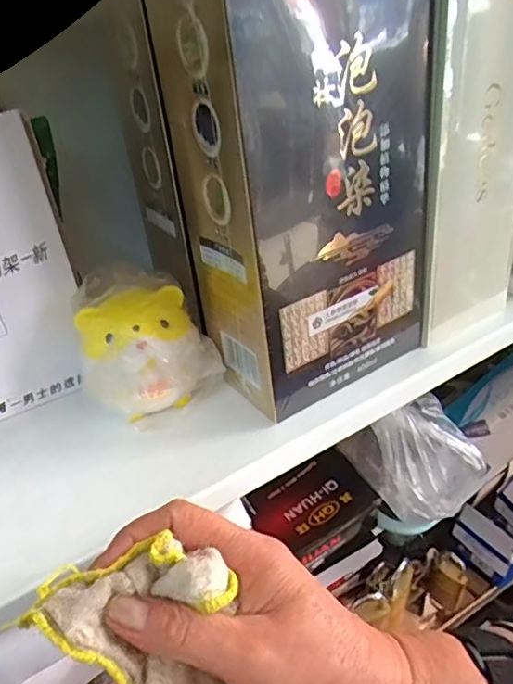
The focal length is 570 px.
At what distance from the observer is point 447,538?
693 millimetres

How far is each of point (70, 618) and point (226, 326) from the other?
0.653 ft

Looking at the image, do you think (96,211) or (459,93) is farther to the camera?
(96,211)

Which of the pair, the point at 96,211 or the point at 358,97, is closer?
the point at 358,97

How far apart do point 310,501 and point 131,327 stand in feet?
1.117

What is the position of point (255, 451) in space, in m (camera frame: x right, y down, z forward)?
(-0.001, 0.070, 0.368)

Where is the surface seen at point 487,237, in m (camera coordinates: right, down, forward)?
(0.170, -0.077, 0.430)

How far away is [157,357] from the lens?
0.357m

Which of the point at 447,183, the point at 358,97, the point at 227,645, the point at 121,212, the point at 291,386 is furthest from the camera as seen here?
the point at 121,212

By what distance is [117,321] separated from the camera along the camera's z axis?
0.357m

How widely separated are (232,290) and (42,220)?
0.129 meters

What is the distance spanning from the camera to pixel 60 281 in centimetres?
37.4

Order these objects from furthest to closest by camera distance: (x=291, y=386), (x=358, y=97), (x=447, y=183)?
(x=447, y=183)
(x=291, y=386)
(x=358, y=97)

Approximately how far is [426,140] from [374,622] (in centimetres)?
47.8

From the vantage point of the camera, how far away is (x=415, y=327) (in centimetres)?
41.6

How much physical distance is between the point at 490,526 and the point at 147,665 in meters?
0.495

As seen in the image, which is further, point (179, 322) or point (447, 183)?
point (447, 183)

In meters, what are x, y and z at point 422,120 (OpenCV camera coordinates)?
(0.099, -0.133, 0.346)

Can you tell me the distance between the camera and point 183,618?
0.230 m

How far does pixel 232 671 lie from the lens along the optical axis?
8.77 inches

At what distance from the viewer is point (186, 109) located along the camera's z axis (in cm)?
30.9

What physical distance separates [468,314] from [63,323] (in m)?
0.302

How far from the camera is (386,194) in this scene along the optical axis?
13.25 inches
